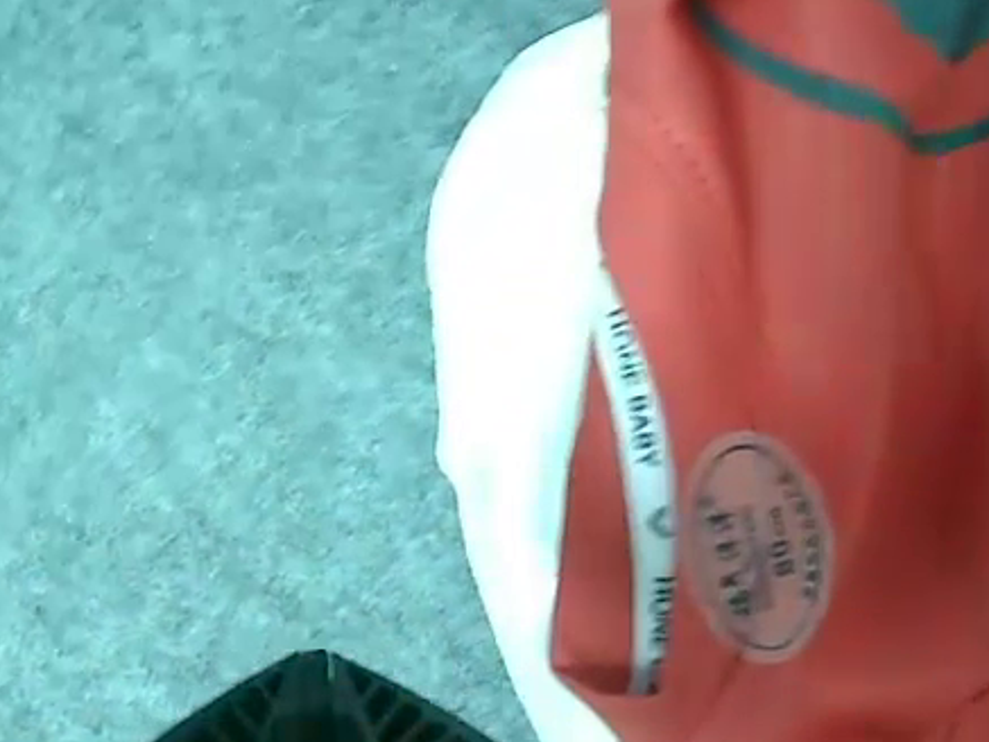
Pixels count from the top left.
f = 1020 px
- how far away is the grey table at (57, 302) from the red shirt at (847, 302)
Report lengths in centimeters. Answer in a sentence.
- A string stretched from the red shirt at (847, 302) to the grey table at (57, 302) would measure 16.3 cm.
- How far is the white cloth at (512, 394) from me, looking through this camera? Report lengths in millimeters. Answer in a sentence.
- Along the camera's viewing axis, the white cloth at (512, 394) is 195 mm out.
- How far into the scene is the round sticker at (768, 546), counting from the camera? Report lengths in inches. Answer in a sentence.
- From the viewpoint of this photo, the round sticker at (768, 546) is 6.4 in away.
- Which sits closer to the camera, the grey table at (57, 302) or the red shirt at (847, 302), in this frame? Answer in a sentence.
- In the comparison between the grey table at (57, 302) and the red shirt at (847, 302), the closer to the camera is the red shirt.
